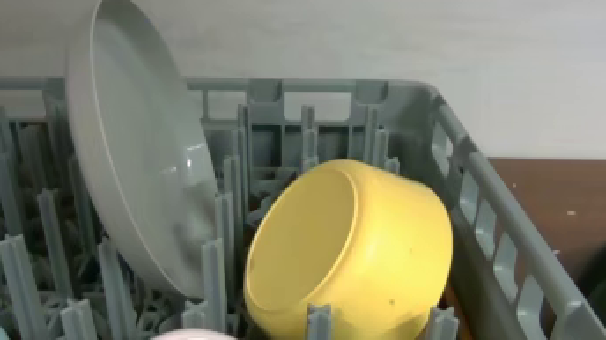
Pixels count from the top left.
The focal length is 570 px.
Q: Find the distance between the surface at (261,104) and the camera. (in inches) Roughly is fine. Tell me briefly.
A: 21 inches, roughly.
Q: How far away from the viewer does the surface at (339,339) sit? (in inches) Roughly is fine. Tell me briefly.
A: 10 inches from the camera.
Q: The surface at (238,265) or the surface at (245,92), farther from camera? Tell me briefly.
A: The surface at (245,92), I'd say.
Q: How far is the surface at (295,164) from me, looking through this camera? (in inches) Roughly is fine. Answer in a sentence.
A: Its depth is about 22 inches.
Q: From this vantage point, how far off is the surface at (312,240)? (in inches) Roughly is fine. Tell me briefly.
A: Depth: 11 inches.
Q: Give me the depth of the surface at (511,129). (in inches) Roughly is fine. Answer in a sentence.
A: It's roughly 25 inches from the lens.
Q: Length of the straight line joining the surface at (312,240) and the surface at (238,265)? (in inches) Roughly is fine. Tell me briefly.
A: About 5 inches apart.
